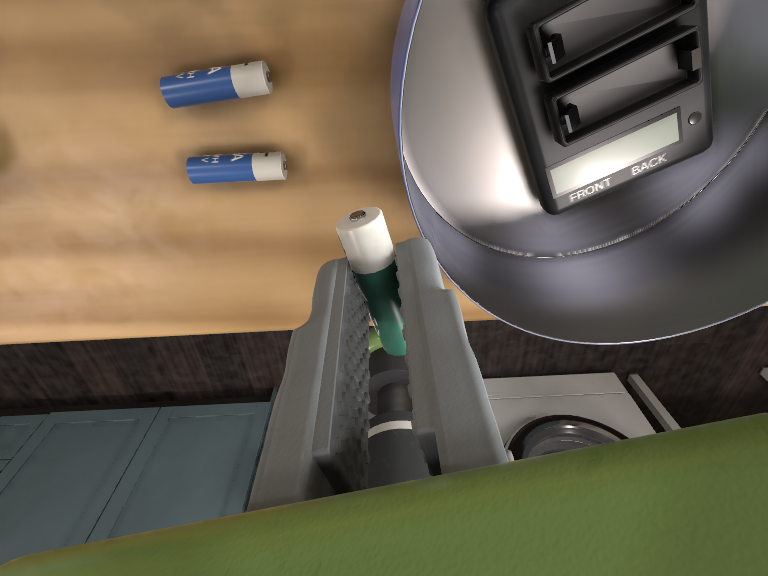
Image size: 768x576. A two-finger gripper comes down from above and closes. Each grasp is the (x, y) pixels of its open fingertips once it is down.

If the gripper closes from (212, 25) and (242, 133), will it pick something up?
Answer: Yes

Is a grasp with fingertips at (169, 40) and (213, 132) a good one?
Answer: Yes

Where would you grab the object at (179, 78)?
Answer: [[206, 39], [234, 123]]

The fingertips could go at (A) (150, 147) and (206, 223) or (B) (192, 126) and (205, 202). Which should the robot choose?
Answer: B

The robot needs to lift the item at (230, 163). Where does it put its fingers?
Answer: [[232, 129], [249, 197]]

